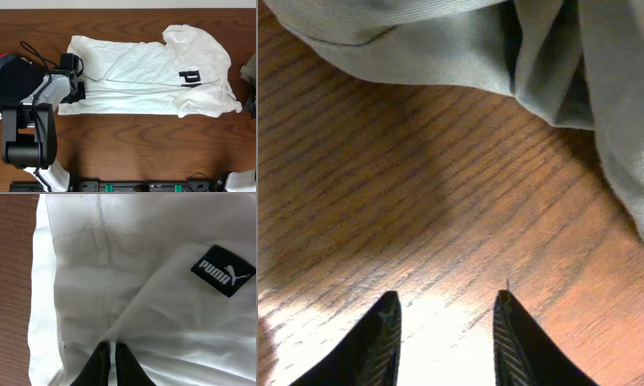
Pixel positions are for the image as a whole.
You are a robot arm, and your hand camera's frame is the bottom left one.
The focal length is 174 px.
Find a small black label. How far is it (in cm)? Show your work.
Pixel: (223, 270)
Opposite edges: (203, 255), (243, 283)
Span in the image = sqrt((243 - 203)**2 + (283 - 255)**2) = 49 px
True span ~ 2.3 cm
Depth = focal length * true span / span in the image = 174 * 2.3 / 49 = 8.2 cm
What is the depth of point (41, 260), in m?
0.09
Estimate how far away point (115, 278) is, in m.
0.09
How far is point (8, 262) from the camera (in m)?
0.09
